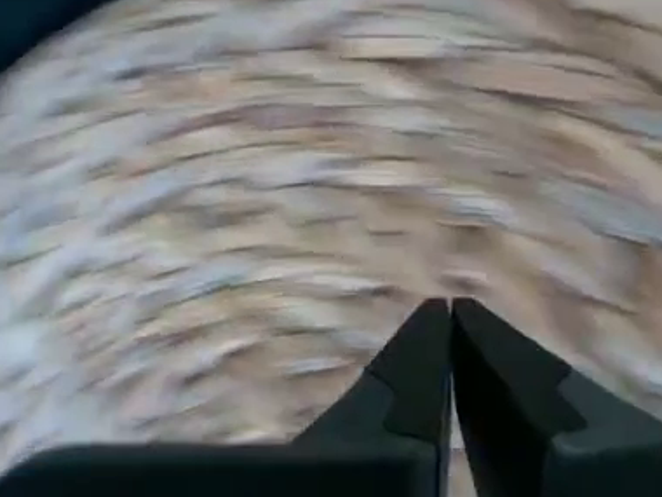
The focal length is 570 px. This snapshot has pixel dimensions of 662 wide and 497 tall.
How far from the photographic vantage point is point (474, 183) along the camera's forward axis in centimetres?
15.2

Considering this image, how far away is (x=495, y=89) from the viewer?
0.152 metres

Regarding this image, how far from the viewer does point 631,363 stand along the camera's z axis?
0.133 metres

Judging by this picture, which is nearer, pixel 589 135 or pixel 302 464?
pixel 302 464

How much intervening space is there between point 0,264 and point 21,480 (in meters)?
0.214

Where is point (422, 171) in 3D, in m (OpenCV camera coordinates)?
(0.026, -0.022, 0.158)

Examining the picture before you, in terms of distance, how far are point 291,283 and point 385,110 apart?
0.058 m

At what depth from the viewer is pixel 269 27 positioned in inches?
7.24

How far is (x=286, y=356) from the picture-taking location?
0.172m

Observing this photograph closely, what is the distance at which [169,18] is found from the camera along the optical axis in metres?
0.201

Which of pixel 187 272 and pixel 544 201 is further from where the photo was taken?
pixel 187 272

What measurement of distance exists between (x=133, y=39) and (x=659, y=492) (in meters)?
0.212

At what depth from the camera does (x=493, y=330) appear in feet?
0.287

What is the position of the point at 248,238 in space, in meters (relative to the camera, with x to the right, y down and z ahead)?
(-0.025, -0.003, 0.180)

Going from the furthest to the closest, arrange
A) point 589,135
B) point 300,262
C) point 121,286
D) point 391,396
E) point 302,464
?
point 121,286 → point 300,262 → point 589,135 → point 391,396 → point 302,464

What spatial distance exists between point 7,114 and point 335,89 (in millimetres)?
135

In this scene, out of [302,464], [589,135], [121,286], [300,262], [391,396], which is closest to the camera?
[302,464]

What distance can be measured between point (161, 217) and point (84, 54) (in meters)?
0.071

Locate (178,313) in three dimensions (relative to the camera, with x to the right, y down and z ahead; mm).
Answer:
(-48, 21, 190)

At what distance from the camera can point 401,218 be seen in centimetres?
16.0

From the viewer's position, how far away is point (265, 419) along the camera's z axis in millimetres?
174

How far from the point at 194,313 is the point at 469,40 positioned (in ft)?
0.387
